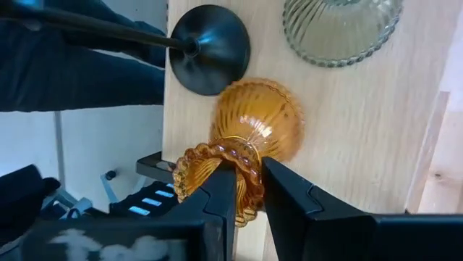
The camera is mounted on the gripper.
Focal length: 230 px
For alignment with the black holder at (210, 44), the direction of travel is left.
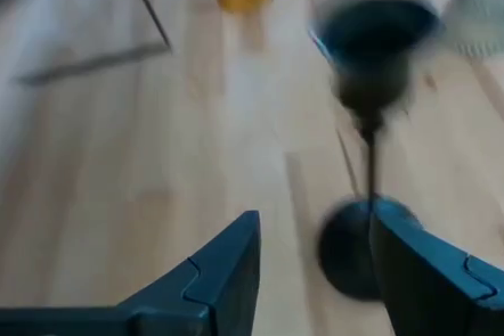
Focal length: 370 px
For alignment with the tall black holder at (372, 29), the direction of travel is right.
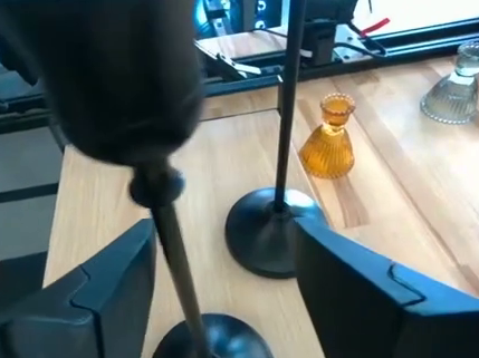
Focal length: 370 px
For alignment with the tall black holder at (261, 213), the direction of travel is right.
